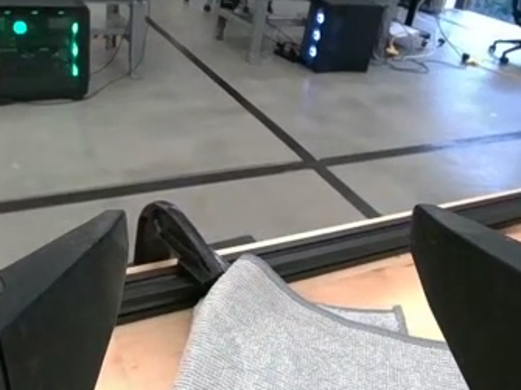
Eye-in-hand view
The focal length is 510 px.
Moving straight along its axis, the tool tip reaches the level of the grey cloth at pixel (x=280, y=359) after 11.0 centimetres.
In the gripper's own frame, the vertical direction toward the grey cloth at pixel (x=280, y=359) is down.
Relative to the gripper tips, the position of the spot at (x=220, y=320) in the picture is lower.
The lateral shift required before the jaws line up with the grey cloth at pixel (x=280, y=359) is 2.0 centimetres to the right.
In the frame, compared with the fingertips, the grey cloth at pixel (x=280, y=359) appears lower.
